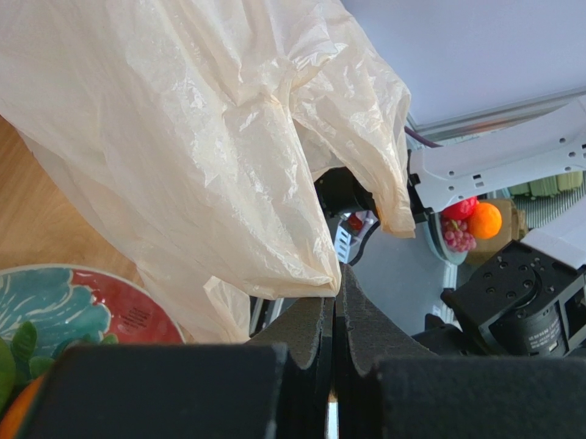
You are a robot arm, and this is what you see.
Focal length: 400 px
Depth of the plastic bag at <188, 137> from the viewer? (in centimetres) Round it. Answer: Roughly 10 cm.
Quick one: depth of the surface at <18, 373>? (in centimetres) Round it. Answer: Somewhere near 26 cm.
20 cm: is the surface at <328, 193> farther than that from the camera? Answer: Yep
